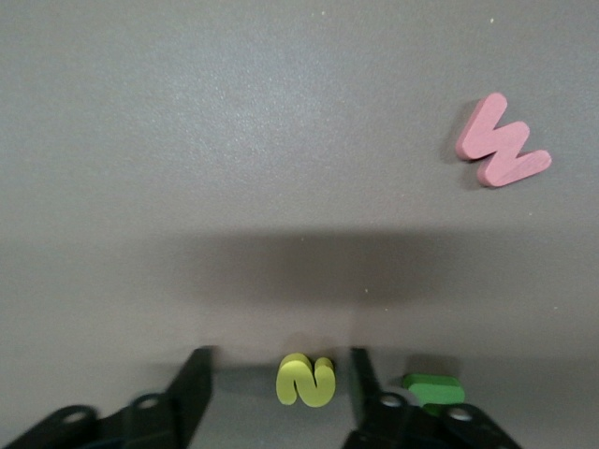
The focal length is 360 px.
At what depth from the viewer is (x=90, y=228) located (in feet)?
0.491

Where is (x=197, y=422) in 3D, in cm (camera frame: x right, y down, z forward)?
(-4.1, 7.5, 13.9)

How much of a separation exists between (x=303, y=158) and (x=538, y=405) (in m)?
0.147

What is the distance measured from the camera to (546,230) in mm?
146

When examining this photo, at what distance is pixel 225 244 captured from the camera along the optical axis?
0.149m

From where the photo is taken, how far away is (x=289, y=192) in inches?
5.75

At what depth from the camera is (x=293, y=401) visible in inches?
6.01

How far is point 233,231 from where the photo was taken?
0.488ft

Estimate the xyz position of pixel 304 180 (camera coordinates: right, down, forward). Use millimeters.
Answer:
(1, -19, 145)

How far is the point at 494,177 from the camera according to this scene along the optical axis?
0.447 ft

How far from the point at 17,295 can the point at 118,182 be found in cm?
6.7

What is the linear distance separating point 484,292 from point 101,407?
174 mm

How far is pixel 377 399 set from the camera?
0.115 m

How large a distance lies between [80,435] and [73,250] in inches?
3.11

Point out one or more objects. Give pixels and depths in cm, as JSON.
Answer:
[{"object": "green letter", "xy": [432, 388], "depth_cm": 14.7}]
